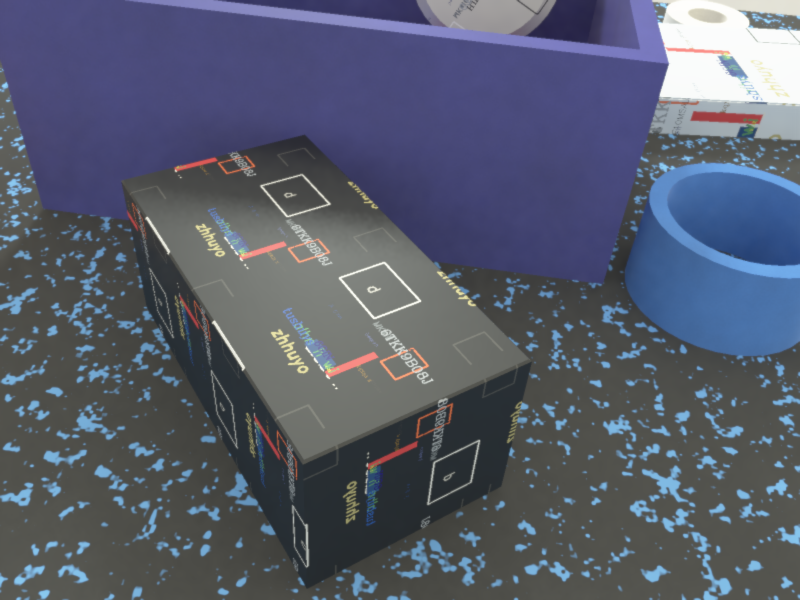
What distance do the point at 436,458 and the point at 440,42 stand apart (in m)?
0.177

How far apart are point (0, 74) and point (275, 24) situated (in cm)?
29.4

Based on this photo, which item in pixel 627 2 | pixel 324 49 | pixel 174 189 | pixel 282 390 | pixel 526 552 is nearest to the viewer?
pixel 282 390

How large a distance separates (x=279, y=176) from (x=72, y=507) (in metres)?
0.152

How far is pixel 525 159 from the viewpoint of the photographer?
1.203 ft

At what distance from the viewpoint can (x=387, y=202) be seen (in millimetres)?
393

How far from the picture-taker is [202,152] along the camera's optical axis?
38.9 centimetres

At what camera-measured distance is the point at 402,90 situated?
353 mm

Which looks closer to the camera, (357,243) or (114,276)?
(357,243)

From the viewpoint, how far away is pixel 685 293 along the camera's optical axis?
36.6 centimetres

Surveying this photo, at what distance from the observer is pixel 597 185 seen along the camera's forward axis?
37.0 centimetres

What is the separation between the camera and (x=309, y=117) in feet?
1.208

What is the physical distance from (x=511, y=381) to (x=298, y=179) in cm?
13.2

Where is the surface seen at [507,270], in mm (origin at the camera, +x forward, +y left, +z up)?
(411, -56, 15)

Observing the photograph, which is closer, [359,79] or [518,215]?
[359,79]

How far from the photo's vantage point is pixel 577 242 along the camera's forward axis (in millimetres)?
393

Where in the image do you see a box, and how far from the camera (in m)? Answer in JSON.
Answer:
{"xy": [324, 349], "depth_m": 0.260}

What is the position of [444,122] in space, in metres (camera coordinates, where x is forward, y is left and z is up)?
(0.360, -0.020, 0.081)
